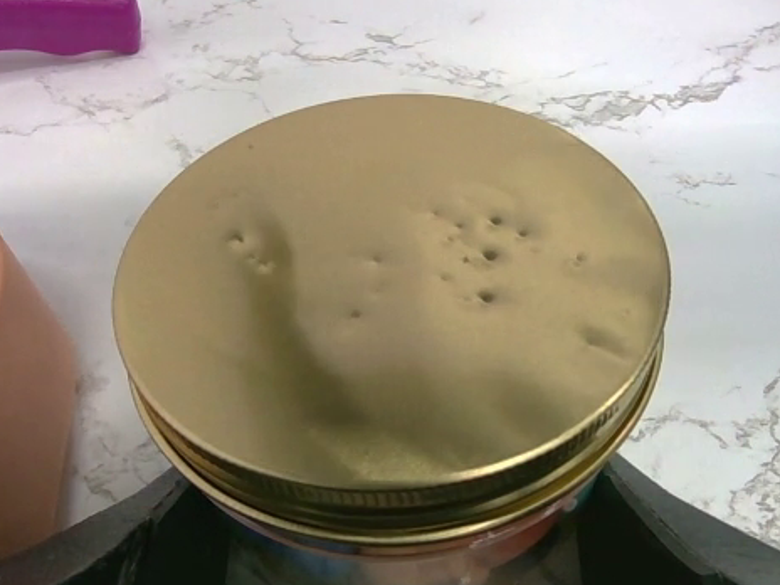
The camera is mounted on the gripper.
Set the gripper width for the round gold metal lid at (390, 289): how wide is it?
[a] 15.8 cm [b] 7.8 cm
b
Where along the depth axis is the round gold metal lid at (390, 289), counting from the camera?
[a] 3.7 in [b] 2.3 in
a
